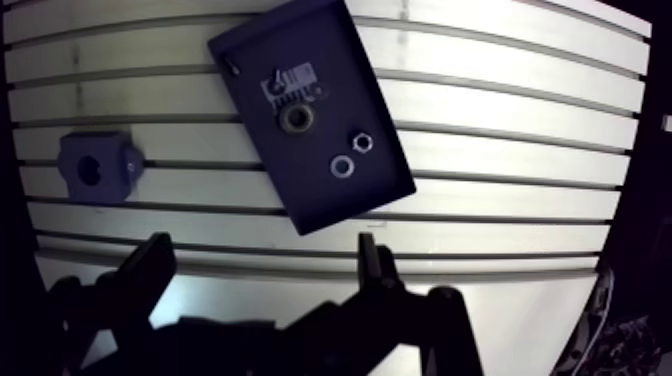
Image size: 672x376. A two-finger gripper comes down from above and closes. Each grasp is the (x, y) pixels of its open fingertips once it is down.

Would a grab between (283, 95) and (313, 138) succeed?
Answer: Yes

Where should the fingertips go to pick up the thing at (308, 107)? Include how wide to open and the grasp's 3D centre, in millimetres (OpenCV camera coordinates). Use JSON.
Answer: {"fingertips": [[268, 107], [325, 128]], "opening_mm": 58, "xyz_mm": [-33, -76, 357]}

